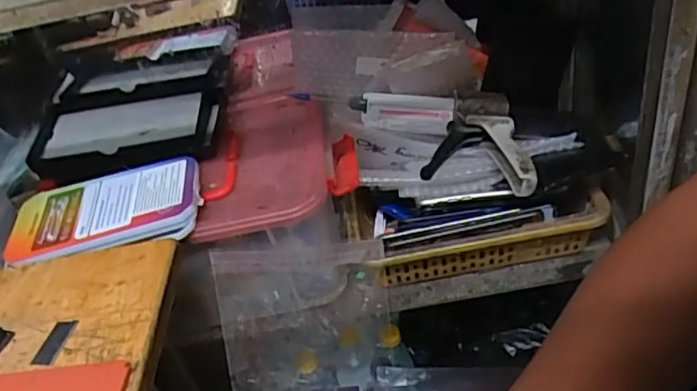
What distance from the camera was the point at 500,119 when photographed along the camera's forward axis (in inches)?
23.86

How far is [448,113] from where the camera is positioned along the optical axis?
0.633 meters

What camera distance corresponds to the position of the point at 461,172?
0.615 metres

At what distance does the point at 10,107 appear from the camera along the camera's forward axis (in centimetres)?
87.0

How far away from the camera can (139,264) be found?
0.468 meters

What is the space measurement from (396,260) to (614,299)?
0.279 metres

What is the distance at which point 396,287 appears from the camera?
2.074ft

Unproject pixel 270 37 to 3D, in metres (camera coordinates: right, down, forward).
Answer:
(-0.102, -0.207, 0.782)

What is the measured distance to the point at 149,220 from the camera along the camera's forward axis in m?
0.523

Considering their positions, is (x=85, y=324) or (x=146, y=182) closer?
(x=85, y=324)

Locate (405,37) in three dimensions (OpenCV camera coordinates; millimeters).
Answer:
(56, -156, 592)

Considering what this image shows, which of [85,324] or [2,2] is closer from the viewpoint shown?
[2,2]

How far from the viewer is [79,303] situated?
0.449 m

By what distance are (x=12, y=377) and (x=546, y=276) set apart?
1.576 ft

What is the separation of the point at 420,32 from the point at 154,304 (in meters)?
0.360

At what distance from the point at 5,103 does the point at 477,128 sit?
0.676 m

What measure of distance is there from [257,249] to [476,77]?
293 millimetres

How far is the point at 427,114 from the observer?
636 mm

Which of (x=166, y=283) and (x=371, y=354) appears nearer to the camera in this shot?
(x=166, y=283)

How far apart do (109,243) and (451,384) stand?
319 millimetres

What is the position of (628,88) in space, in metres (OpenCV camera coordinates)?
(0.298, -0.114, 0.636)

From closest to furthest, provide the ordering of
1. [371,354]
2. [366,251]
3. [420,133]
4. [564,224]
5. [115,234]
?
[366,251], [115,234], [564,224], [420,133], [371,354]

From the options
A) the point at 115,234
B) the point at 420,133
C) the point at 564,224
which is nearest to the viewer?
the point at 115,234
